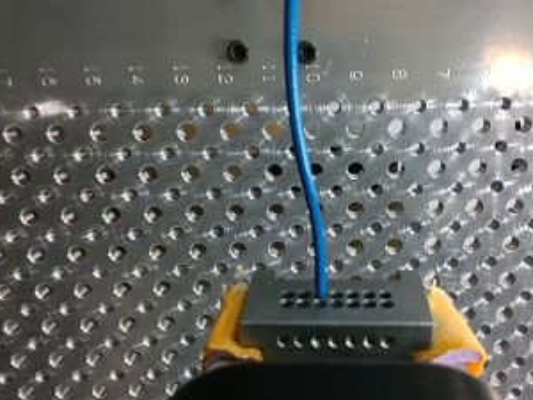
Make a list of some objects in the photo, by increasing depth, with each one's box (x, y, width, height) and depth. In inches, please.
black screw: [298, 41, 20, 23]; 9.5 in
black screw: [226, 41, 25, 23]; 9.5 in

